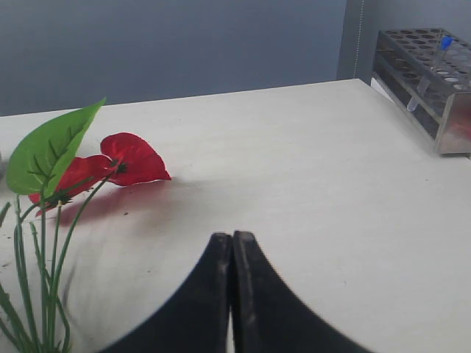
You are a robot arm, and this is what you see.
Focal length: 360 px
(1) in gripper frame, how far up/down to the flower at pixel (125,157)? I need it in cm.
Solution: The gripper's vertical error to the flower at pixel (125,157), expressed in its own frame, is 6.1cm down.
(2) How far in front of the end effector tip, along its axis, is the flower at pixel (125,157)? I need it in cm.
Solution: I'd say 27.0cm.
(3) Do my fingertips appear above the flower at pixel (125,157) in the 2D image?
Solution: No.
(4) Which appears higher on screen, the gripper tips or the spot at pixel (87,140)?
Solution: The spot at pixel (87,140) is higher in the image.
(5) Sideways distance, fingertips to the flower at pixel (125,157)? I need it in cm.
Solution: Roughly 11.4cm to the left for the flower at pixel (125,157).
